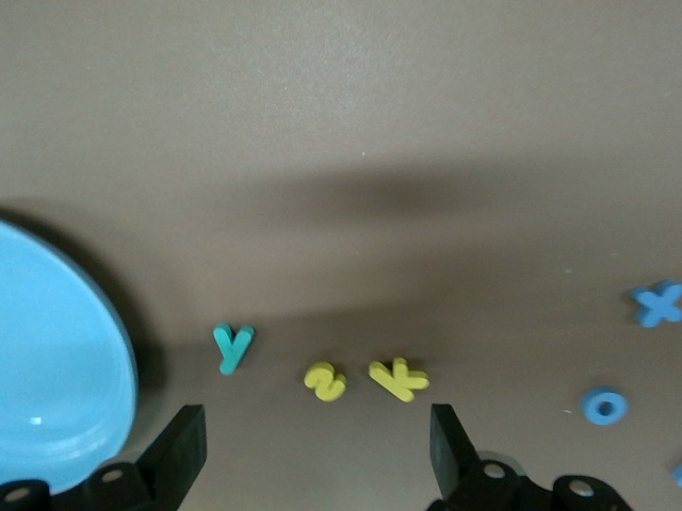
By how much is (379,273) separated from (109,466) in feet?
0.553

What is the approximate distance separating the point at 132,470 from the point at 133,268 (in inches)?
6.59

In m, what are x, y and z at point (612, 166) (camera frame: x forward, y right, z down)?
(0.223, 0.146, -0.051)

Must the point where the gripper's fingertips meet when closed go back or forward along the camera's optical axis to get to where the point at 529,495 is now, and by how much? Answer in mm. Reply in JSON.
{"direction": "back", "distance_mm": 62}

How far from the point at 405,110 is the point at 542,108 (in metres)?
0.072

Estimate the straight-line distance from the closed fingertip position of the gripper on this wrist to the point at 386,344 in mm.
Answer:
104

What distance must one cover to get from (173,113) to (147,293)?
10.9 centimetres

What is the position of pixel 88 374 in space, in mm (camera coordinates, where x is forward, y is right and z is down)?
(264, -165, 74)

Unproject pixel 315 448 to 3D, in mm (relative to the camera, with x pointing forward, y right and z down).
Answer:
(286, -20, 132)

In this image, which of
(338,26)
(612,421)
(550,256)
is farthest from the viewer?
(612,421)

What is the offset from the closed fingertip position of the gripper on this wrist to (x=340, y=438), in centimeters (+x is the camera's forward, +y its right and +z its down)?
(11.9, 0.8, 6.0)

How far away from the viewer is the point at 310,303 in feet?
0.833

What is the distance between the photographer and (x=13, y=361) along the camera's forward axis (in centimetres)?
26.4

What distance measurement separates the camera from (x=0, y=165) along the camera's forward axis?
9.22 inches

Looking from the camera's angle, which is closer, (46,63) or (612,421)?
(46,63)

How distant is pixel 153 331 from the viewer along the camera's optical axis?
0.861 feet

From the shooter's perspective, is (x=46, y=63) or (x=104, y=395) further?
(x=104, y=395)

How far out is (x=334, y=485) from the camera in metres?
0.296

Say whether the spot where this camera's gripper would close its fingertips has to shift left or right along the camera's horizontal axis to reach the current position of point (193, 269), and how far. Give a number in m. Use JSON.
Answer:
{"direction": "left", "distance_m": 0.081}

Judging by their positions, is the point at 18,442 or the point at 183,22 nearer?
the point at 183,22

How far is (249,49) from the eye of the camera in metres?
0.212

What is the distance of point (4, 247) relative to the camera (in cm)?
23.7

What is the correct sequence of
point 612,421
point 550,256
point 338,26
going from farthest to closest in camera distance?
point 612,421 → point 550,256 → point 338,26

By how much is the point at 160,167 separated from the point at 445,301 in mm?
184

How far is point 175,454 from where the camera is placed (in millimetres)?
125

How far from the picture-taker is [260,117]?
0.730ft

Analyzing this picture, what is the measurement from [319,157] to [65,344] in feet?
0.653
